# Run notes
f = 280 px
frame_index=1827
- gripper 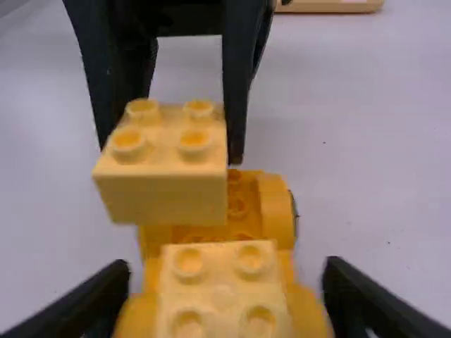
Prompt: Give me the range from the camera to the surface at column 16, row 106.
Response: 20.7 cm

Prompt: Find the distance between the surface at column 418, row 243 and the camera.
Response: 12.5 cm

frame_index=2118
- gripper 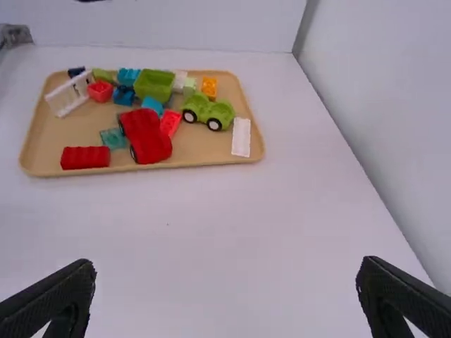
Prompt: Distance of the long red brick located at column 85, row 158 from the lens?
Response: 40.0 cm

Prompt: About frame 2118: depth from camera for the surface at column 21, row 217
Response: 35.4 cm

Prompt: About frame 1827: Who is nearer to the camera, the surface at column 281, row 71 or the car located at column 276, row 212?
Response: the car located at column 276, row 212

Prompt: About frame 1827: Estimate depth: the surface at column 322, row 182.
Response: 15.2 cm

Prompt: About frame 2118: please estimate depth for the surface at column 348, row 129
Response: 57.1 cm

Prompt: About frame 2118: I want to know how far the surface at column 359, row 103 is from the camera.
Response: 53.6 cm

